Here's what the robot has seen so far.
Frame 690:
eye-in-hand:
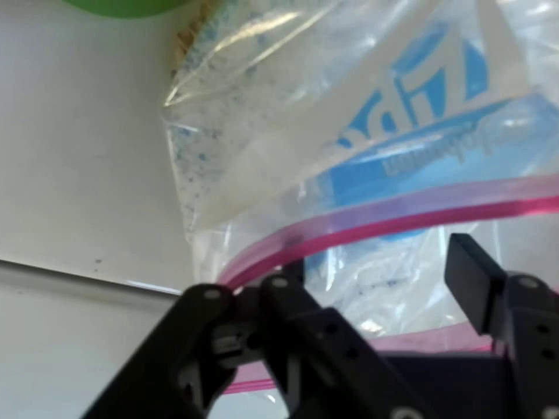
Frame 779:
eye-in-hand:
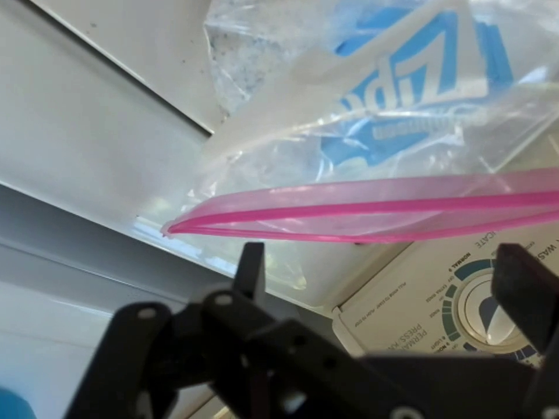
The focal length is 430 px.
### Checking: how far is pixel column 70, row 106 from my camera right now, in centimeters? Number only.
21.5

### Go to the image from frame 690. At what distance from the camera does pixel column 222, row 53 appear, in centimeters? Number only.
17.1

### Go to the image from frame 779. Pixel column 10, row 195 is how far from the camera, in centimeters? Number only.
28.6

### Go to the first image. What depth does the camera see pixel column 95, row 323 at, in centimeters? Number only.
18.6

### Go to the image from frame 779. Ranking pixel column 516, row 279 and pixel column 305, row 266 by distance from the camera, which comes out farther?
pixel column 305, row 266

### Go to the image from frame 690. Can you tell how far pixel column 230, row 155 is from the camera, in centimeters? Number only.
18.5

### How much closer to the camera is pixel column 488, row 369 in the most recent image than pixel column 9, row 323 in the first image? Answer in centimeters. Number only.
8.5

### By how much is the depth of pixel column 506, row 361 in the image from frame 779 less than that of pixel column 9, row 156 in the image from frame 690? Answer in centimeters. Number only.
6.6

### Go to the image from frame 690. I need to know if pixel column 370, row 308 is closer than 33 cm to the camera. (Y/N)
Y

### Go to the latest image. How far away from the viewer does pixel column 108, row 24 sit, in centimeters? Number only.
19.8

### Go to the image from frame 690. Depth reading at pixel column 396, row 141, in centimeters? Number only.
19.7

